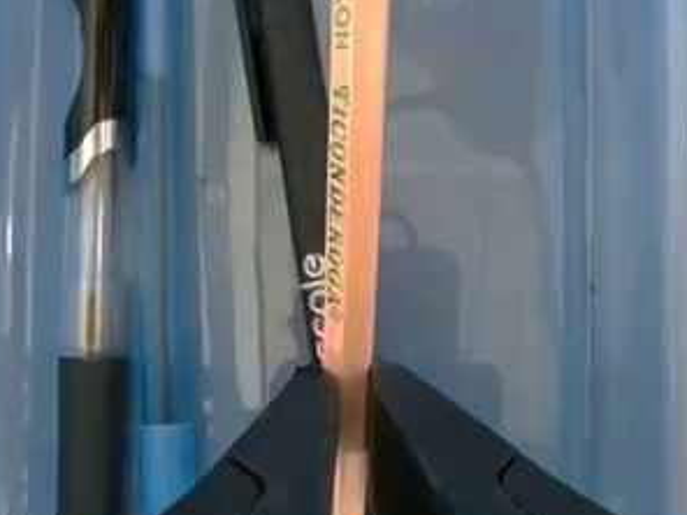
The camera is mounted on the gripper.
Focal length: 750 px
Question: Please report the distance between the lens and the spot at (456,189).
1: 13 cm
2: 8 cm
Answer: 1

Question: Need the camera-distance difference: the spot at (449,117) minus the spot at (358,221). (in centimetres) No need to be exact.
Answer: 4 cm.

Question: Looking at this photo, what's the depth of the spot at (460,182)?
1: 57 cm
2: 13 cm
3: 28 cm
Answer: 2

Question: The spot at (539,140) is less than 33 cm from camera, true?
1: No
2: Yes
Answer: 2

